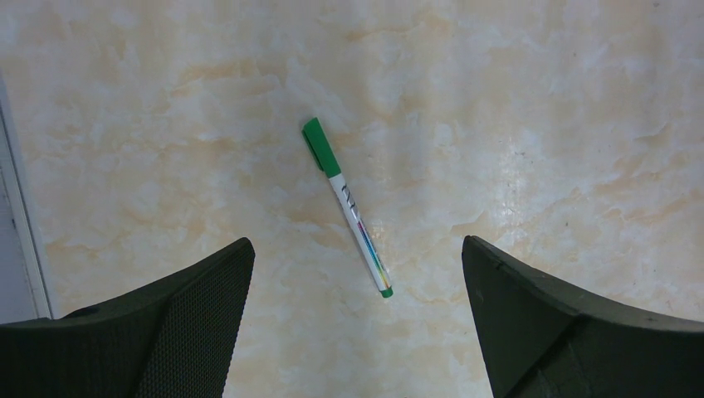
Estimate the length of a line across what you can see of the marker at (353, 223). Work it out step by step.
Physical size: about 14.1 cm
Endpoints: (308, 122), (387, 297)
Size in the image = sqrt((387 - 308)^2 + (297 - 122)^2) = 192 px
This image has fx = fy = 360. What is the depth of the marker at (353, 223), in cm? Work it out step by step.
Depth = focal length * physical size / size in the image = 360 * 14.1 / 192 = 26.4 cm
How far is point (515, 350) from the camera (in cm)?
9.7
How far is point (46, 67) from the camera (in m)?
0.24
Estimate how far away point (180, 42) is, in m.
0.24
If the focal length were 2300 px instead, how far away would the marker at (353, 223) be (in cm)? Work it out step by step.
Depth = focal length * physical size / size in the image = 2300 * 14.1 / 192 = 168.9 cm
